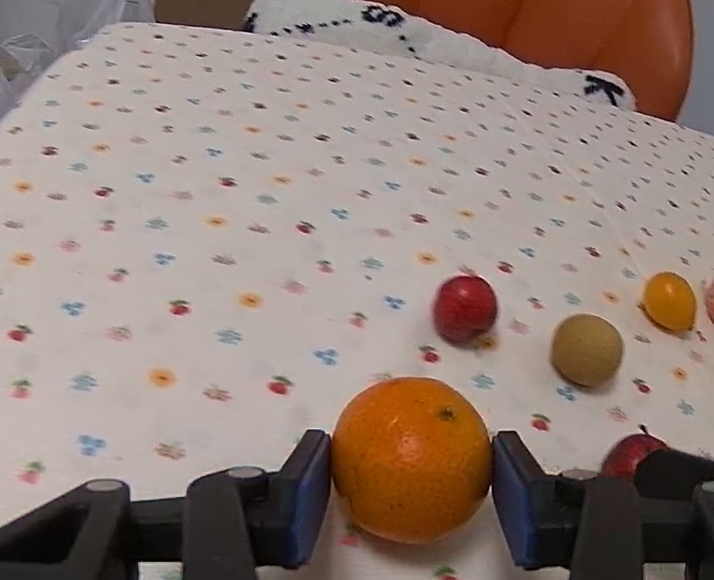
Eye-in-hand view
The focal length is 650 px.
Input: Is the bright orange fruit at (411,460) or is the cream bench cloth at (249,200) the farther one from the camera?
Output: The cream bench cloth, by depth.
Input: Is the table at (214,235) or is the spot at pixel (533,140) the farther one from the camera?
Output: The spot at pixel (533,140), by depth.
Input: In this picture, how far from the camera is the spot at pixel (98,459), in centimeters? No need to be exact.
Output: Estimated at 17 cm.
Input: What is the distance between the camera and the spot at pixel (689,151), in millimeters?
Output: It's 478 mm away.
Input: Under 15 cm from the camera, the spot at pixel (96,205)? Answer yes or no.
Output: No.
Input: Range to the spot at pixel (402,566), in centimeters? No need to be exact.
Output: Estimated at 16 cm.
